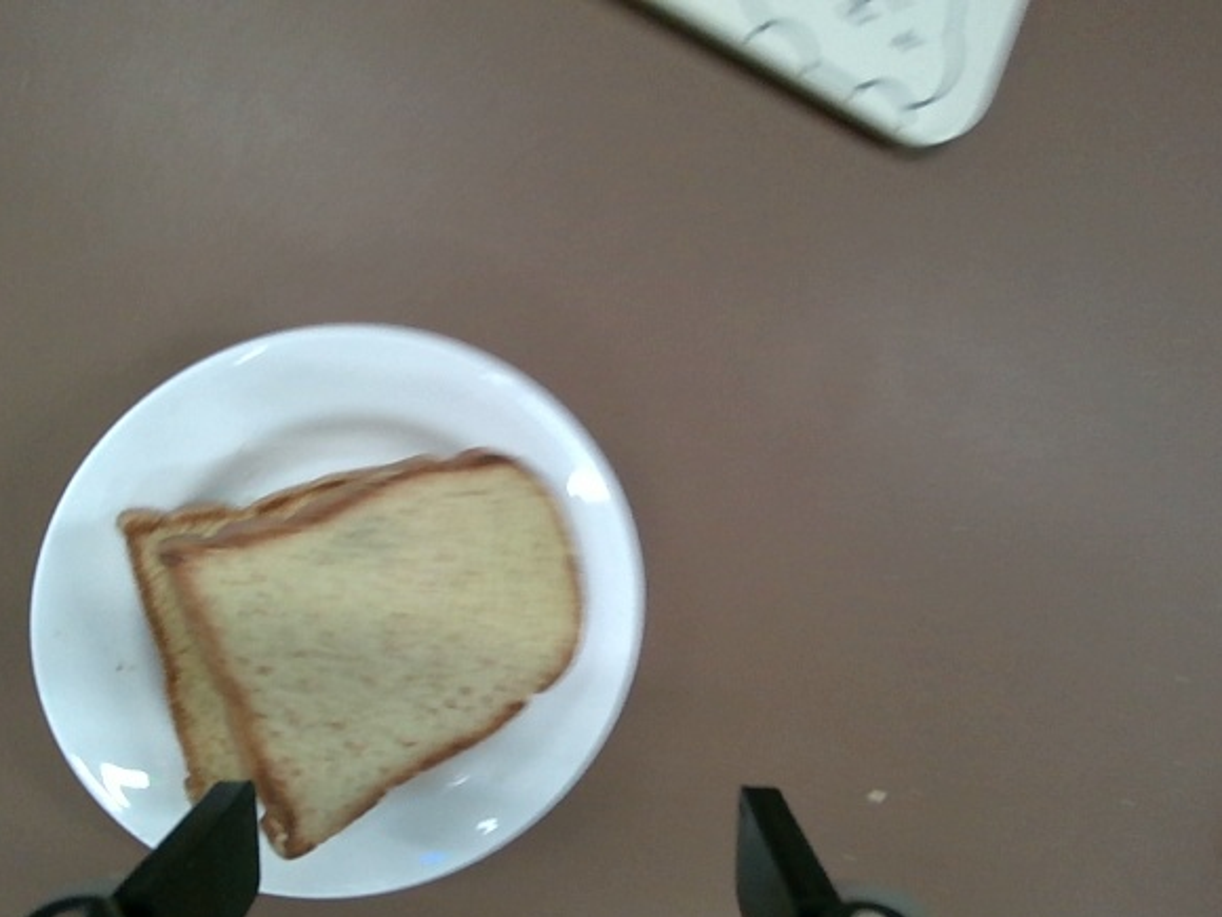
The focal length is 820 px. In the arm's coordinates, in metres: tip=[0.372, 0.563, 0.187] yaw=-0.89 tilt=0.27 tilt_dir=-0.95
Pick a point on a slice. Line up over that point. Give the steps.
Slice: pixel (386, 633)
Going straight down, the gripper lands at: (423, 627)
Offset right in the picture: about -0.013 m
Offset up in the picture: about -0.001 m
Picture right, in the arm's axes = (cos(yaw), sin(yaw)) = (cos(-0.89), sin(-0.89)) = (0.629, -0.777)
Picture up, in the arm's axes = (-sin(yaw), cos(yaw)) = (0.777, 0.629)
Move = offset right * picture right + offset up * picture up = -0.013 * (0.629, -0.777) + (-0.001) * (0.777, 0.629) = (-0.009, 0.009) m
Goal = tip + move = (0.372, 0.563) + (-0.009, 0.009) = (0.363, 0.572) m
Length of the move = sqrt((-0.009)^2 + 0.009^2) = 0.013 m
Lined up to begin with (within 0.02 m)? 0.013 < 0.02, so yes
